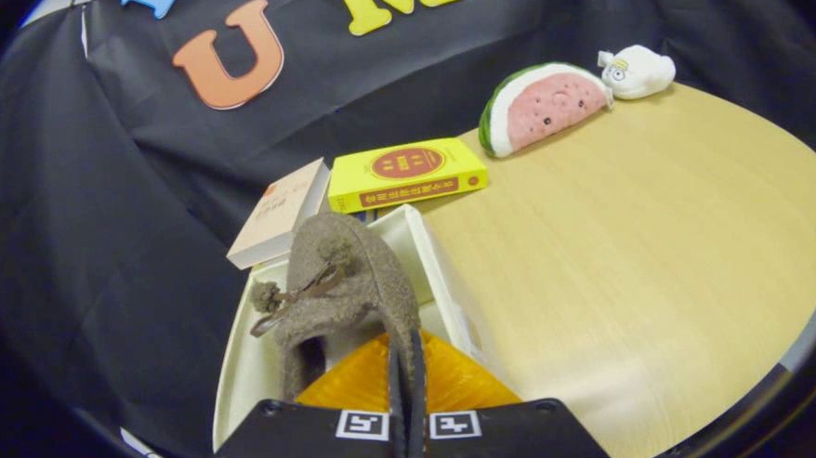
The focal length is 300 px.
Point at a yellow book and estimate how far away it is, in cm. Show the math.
Pixel: (422, 170)
Edges: (329, 187), (478, 160)
Apparent size = sqrt((478 - 329)^2 + (187 - 160)^2) = 151 px
Actual size ≈ 26.6 cm
Distance = focal length * actual size / apparent size = 300 * 26.6 / 151 = 52.8 cm
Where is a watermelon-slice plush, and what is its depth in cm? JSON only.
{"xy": [550, 96], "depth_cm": 49.7}
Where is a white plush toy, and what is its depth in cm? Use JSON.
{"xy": [637, 71], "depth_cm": 47.7}
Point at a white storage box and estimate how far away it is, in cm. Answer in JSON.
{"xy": [451, 319], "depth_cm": 14.9}
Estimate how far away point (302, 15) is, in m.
0.599
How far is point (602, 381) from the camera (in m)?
0.172
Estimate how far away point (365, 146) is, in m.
0.811
